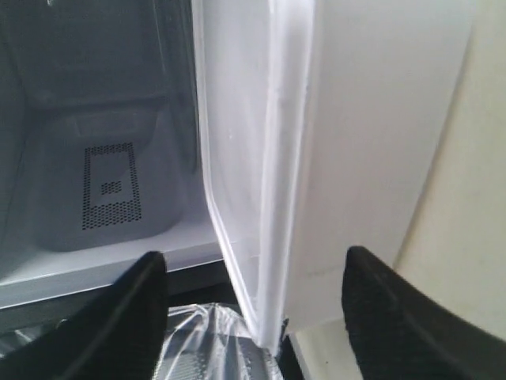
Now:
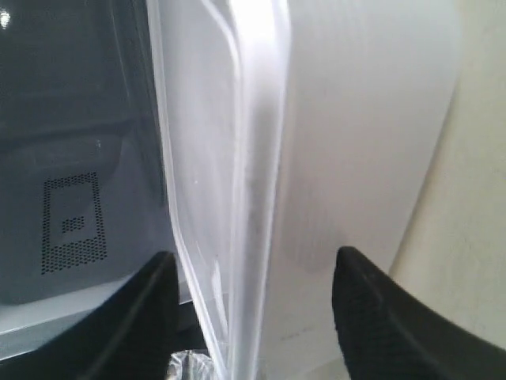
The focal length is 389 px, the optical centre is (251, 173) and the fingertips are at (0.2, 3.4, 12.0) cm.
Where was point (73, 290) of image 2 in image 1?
[111, 244]
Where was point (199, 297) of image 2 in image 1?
[231, 256]
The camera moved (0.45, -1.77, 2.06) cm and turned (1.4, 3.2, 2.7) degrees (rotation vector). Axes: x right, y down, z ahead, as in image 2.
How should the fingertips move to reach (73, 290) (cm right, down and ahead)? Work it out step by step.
In image 1: (111, 244)
Lens distortion: small
With the camera's turn undone = (111, 244) rotated by (-1.4, -3.2, -2.7) degrees = (89, 263)
Disparity in y = 263 - 290 = -27 px
Pixels from centre = 263 - 173 = 90 px
Depth = (focal length × move down - pixels from centre × move ahead) / disparity = (389 × (-1.77) - 90 × 2.06) / (-27) = (-688.53 - 185.4) / (-27) = -873.93 / (-27) = 32.4 cm
Right of the camera ≈ -14.7 cm
Down from the camera ≈ 9.6 cm
Offset = (right, down, depth) - fingertips = (-14.7, 9.6, 32.4) - (0.2, 3.4, 12.0) = (-14.9, 6.2, 20.4) cm
Between the fingers? no
